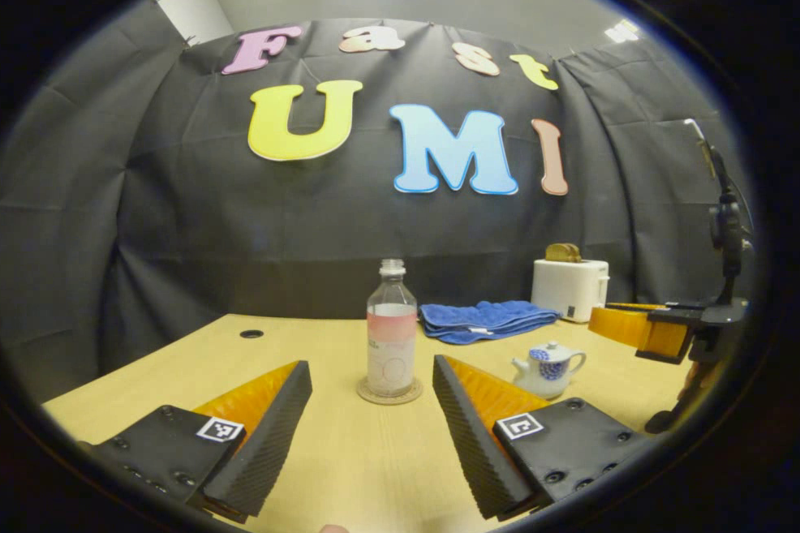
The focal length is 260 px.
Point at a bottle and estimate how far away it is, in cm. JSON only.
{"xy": [392, 335], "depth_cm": 30.6}
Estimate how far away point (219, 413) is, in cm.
7.4
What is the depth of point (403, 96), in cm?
66.4
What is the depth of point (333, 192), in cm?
65.8
